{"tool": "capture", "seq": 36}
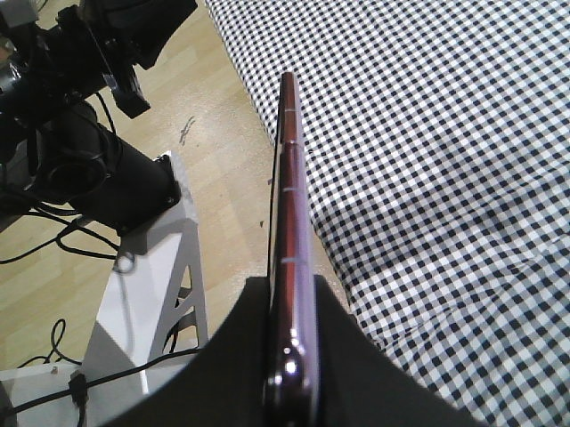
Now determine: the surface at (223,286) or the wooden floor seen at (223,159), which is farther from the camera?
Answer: The wooden floor seen at (223,159)
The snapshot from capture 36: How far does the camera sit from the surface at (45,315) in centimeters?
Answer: 159.6 cm
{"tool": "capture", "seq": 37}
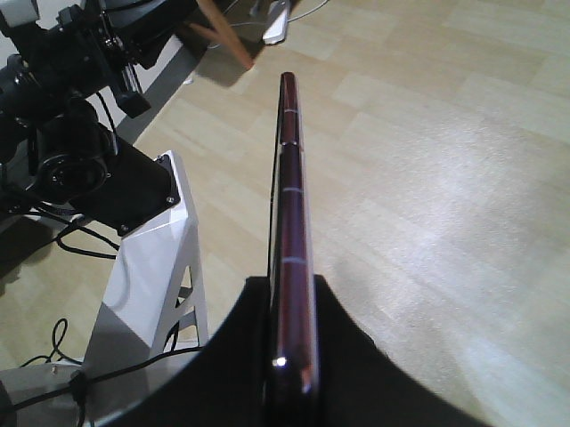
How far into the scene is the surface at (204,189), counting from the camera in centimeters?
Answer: 154.4 cm
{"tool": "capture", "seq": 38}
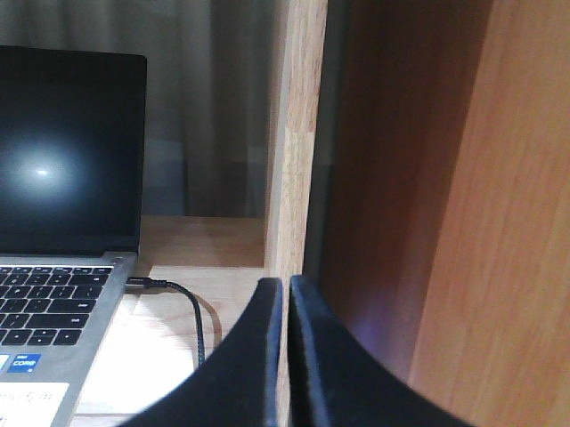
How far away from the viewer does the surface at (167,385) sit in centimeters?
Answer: 33.1 cm
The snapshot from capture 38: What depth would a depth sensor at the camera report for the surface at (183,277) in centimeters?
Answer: 45.8 cm
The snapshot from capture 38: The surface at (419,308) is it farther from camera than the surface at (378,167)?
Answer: No
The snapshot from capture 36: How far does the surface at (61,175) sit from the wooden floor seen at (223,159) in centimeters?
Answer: 117.6 cm
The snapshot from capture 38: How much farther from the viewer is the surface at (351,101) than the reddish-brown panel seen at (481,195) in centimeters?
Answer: 29.7 cm
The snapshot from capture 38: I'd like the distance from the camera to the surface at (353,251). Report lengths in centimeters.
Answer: 60.3 cm
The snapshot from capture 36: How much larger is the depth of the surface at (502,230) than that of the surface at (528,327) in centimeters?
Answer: 12.4 cm
